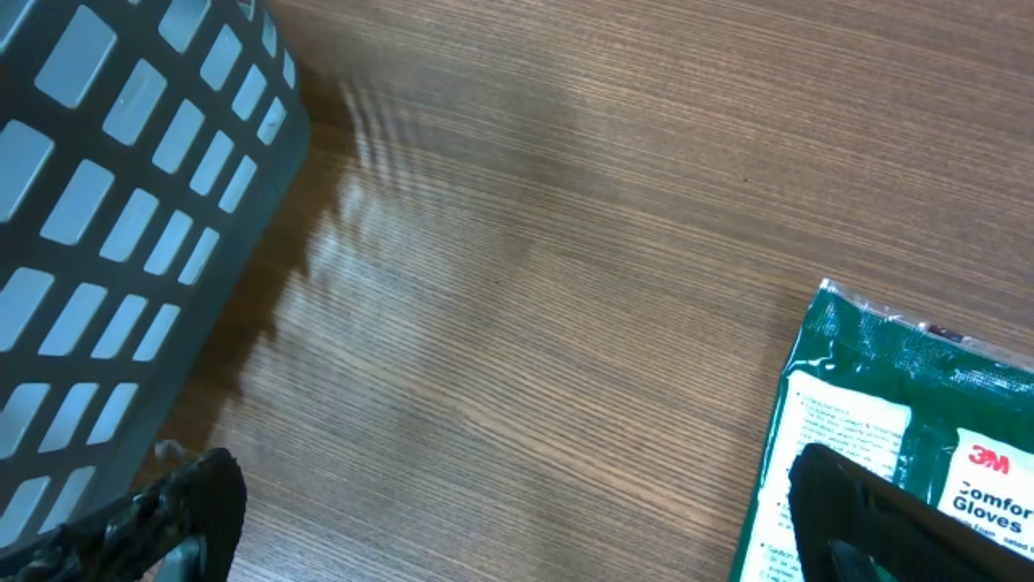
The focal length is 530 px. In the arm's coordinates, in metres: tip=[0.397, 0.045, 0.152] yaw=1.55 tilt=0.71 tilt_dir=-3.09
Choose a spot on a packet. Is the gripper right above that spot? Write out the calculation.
Packet: pixel (902, 393)
Where the gripper would land: (539, 446)
Error right in the picture ≈ 0.165 m
Error up in the picture ≈ 0.023 m
Picture right, in the arm's axes = (cos(yaw), sin(yaw)) = (cos(1.55), sin(1.55)) = (0.021, 1.000)
Picture up, in the arm's axes = (-sin(yaw), cos(yaw)) = (-1.000, 0.021)
Move = error right × picture right + error up × picture up = 0.165 × (0.021, 1.000) + 0.023 × (-1.000, 0.021) = (-0.020, 0.165) m
New position = tip + move = (0.397, 0.045) + (-0.020, 0.165) = (0.377, 0.210) m
Distance to move = √((-0.020)² + 0.165²) = 0.166 m
Lined up (within 0.02 m)? 0.166 ≥ 0.02, so no
